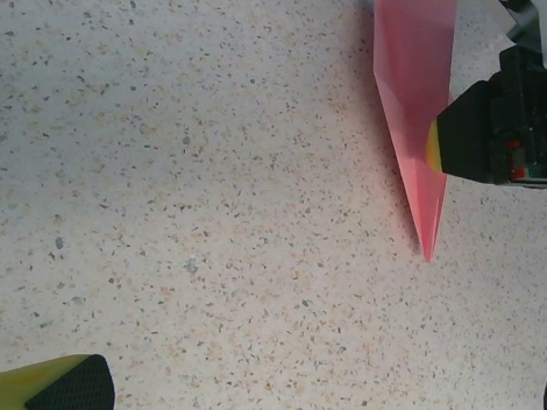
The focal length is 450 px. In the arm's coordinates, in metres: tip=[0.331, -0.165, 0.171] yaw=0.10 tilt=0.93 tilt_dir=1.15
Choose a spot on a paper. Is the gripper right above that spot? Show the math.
Paper: at (416, 21)
Going straight down, the gripper lands at: (147, 360)
Offset right in the picture ≈ 0.164 m
Offset up in the picture ≈ 0.251 m
Picture right, in the arm's axes = (cos(yaw), sin(yaw)) = (cos(0.10), sin(0.10)) = (0.995, 0.100)
Picture up, in the arm's axes = (-sin(yaw), cos(yaw)) = (-0.100, 0.995)
Move = offset right × picture right + offset up × picture up = 0.164 × (0.995, 0.100) + 0.251 × (-0.100, 0.995) = (0.138, 0.266) m
New position = tip + move = (0.331, -0.165) + (0.138, 0.266) = (0.469, 0.101) m
Length of the move = √(0.138² + 0.266²) = 0.300 m
Lined up (within 0.02 m)? 0.300 ≥ 0.02, so no
